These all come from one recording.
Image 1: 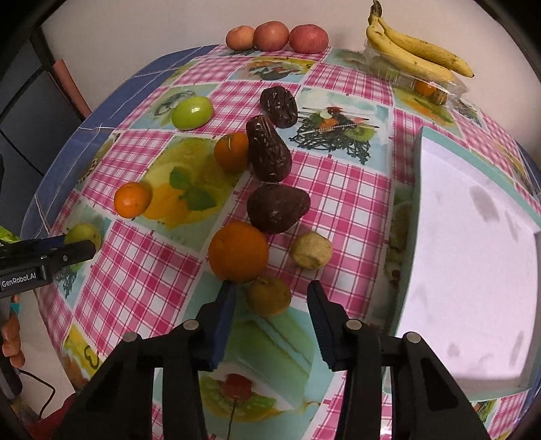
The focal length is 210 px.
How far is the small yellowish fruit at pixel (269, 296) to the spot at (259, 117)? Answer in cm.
Just about 11.8 cm.
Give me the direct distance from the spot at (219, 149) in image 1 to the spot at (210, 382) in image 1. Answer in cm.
Approximately 17.7 cm.
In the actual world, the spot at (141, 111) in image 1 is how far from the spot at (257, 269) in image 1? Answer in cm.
Best guess: 34.0 cm.
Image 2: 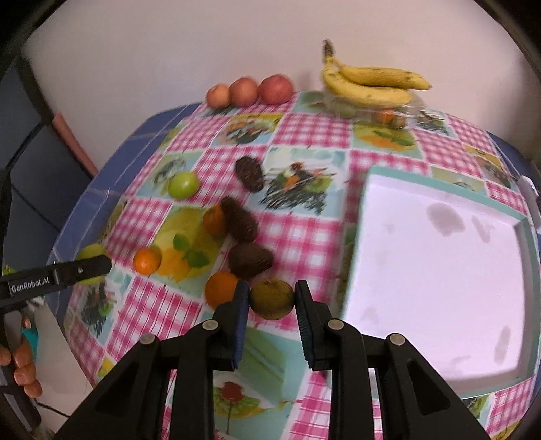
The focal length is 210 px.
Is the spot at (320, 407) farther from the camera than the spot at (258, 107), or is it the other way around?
It's the spot at (258, 107).
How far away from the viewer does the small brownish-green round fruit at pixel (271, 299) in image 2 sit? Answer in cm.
I'd estimate 11.0 cm.
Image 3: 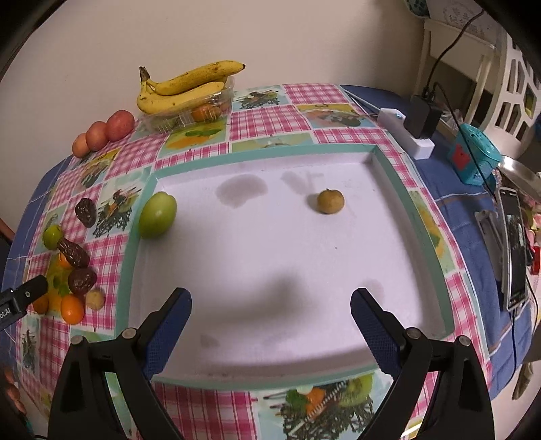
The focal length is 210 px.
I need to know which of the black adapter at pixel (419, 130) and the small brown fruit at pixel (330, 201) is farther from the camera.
I'd go with the black adapter.
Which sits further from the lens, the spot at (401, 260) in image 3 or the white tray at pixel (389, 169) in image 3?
The white tray at pixel (389, 169) in image 3, I'd say.
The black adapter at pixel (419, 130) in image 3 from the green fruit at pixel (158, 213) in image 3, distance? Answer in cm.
Best guess: 36.4 cm.
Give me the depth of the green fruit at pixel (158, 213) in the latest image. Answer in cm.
Roughly 18.5 cm.
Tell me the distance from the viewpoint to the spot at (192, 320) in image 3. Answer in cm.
16.1 cm, roughly.
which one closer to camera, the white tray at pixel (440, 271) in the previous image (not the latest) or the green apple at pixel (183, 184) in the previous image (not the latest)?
The nearer one is the white tray.
